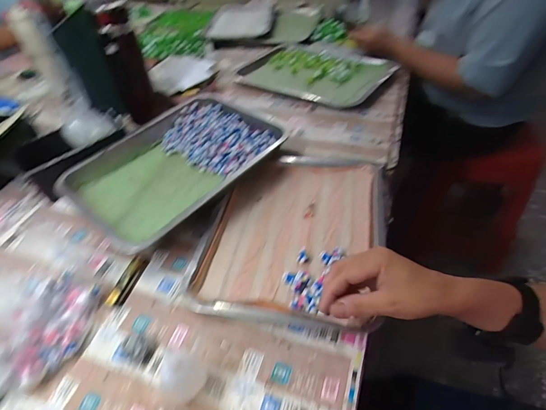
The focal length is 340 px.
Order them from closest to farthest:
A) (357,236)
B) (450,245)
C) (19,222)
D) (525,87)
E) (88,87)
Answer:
(357,236) → (19,222) → (88,87) → (525,87) → (450,245)

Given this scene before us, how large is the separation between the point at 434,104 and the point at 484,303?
59.6 cm

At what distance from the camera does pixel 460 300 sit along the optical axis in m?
0.325

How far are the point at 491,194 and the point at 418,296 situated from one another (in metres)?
0.908

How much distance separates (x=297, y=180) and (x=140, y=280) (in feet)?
0.962

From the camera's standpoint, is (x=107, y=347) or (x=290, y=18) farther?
(x=290, y=18)

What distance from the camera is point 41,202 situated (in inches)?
23.43

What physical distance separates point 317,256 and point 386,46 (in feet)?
1.984

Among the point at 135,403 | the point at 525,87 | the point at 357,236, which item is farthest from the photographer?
the point at 525,87

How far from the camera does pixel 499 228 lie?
3.695ft

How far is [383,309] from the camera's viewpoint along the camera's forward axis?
32.4 cm

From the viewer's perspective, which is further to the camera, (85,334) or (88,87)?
(88,87)

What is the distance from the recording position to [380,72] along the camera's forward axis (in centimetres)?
75.7

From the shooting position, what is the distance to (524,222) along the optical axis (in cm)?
130.0

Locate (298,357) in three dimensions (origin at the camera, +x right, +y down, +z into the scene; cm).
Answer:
(2.9, 17.5, 38.9)

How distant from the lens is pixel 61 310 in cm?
42.8

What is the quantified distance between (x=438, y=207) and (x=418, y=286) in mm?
885

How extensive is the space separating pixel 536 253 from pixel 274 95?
1096mm

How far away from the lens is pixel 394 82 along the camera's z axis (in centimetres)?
73.8

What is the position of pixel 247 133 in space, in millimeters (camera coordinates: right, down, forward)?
(-47, -131, 623)

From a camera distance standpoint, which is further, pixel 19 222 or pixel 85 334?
pixel 19 222

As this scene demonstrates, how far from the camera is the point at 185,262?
0.500m

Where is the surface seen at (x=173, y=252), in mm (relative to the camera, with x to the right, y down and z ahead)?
(-150, 71, 512)
